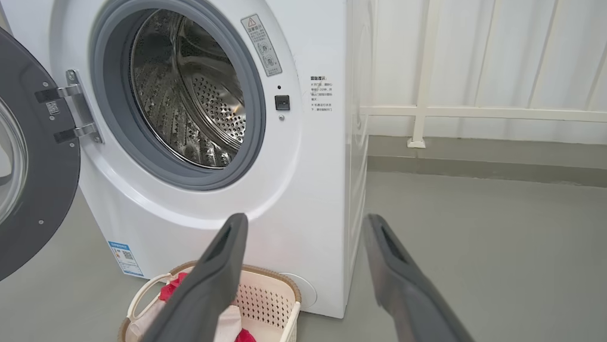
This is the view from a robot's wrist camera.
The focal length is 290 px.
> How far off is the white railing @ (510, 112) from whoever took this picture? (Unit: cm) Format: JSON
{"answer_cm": 118.7}
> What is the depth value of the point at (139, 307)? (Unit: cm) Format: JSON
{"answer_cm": 64.3}
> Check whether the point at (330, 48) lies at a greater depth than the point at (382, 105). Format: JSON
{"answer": false}
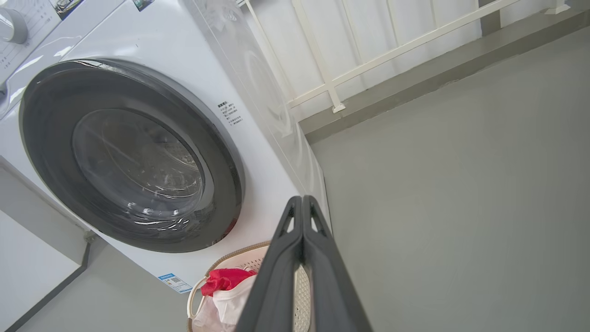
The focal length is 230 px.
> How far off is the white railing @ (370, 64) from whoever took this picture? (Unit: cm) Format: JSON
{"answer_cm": 120.9}
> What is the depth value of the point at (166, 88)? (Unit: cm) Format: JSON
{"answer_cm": 37.7}
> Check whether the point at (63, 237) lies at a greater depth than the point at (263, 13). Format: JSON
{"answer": true}
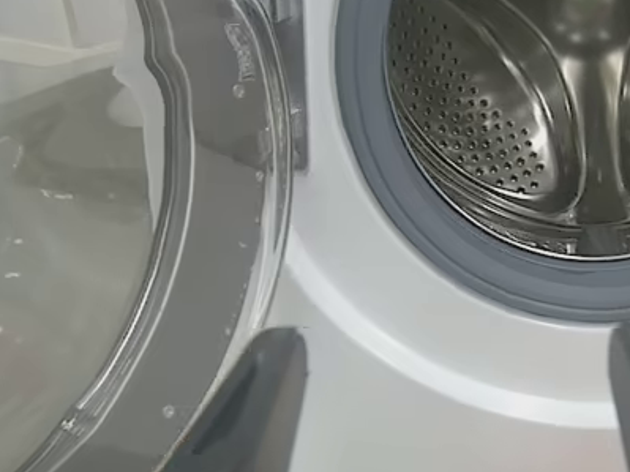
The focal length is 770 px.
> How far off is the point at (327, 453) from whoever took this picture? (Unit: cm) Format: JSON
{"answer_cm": 63.8}
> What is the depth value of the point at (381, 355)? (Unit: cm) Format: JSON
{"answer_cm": 56.5}
